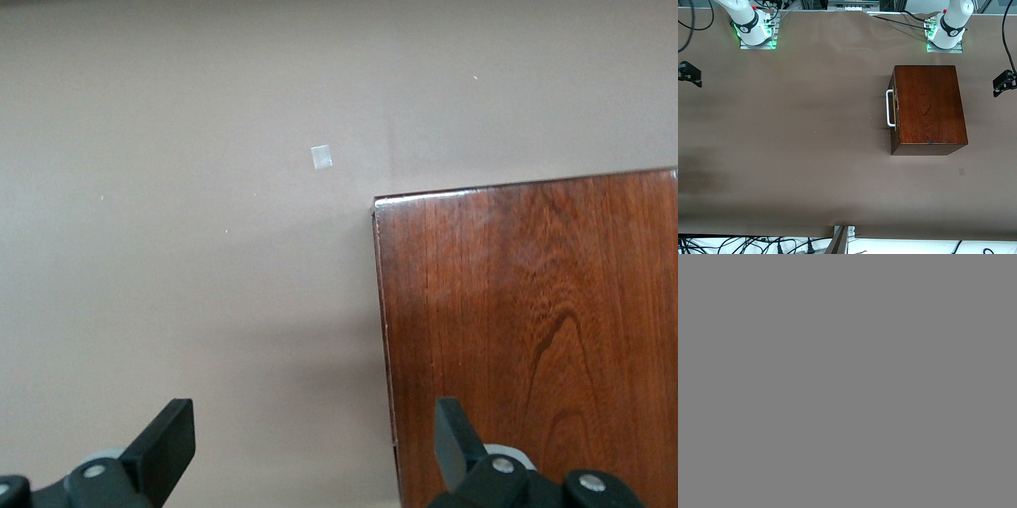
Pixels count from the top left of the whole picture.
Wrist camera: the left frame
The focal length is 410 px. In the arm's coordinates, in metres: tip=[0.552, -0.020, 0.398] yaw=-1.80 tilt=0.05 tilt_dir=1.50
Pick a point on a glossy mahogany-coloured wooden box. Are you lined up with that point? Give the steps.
Glossy mahogany-coloured wooden box: at (529, 329)
Spot straight below the gripper: (351, 275)
Gap right in the image ≈ 0.160 m
Gap up in the image ≈ -0.021 m
Image right, in the arm's axes = (cos(yaw), sin(yaw)) = (cos(-1.80), sin(-1.80)) = (-0.227, -0.974)
Image up, in the arm's axes = (-sin(yaw), cos(yaw)) = (0.974, -0.227)
Move = gap right × image right + gap up × image up = 0.160 × (-0.227, -0.974) + (-0.021) × (0.974, -0.227) = (-0.057, -0.151) m
Target = tip + move = (0.552, -0.020) + (-0.057, -0.151) = (0.495, -0.171) m
Distance to move = √((-0.057)² + (-0.151)²) = 0.161 m
Lined up (within 0.02 m)? 0.161 ≥ 0.02, so no
